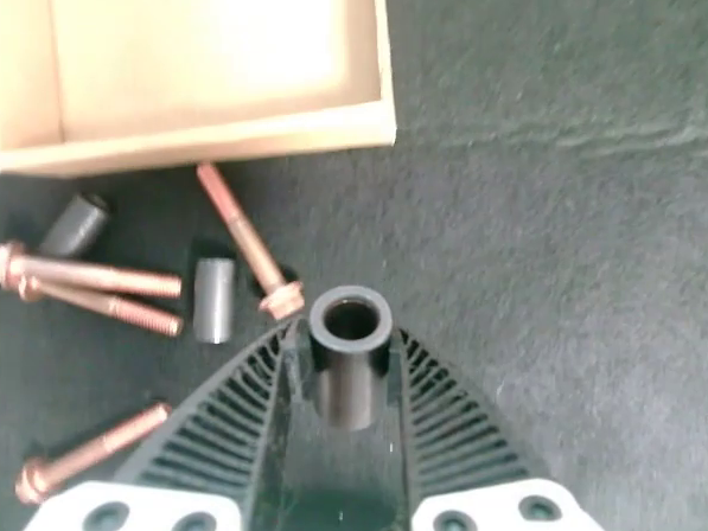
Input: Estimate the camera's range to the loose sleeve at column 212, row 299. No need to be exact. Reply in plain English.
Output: From the viewpoint of this photo, the loose sleeve at column 212, row 299 is 24 cm away.
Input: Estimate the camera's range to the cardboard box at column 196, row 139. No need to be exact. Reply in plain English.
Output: From the viewpoint of this photo, the cardboard box at column 196, row 139 is 19 cm away.
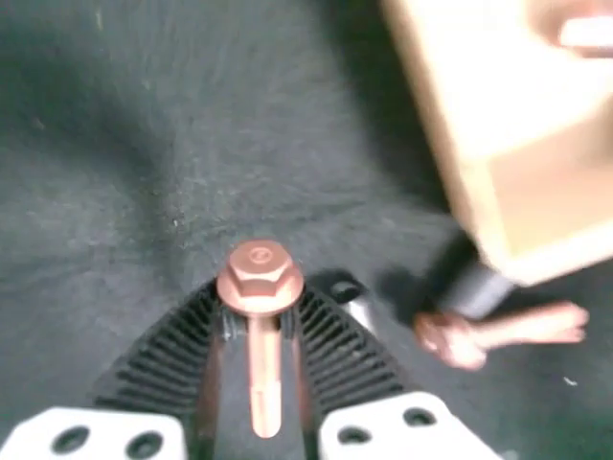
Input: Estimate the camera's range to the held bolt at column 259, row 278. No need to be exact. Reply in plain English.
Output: From the viewpoint of this photo, the held bolt at column 259, row 278 is 11 cm away.
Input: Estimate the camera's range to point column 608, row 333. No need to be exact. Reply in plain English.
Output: From the viewpoint of this photo, point column 608, row 333 is 20 cm away.
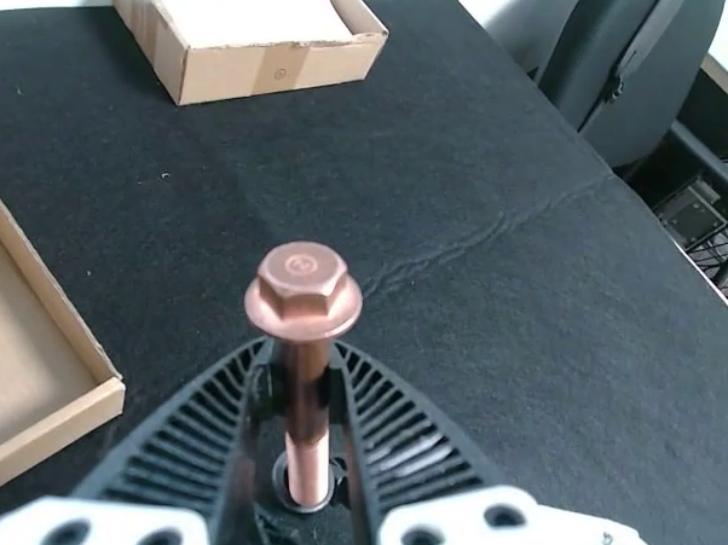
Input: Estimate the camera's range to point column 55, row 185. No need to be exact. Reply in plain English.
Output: From the viewpoint of this photo, point column 55, row 185 is 36 cm away.
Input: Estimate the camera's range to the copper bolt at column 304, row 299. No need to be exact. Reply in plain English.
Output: From the viewpoint of this photo, the copper bolt at column 304, row 299 is 10 cm away.
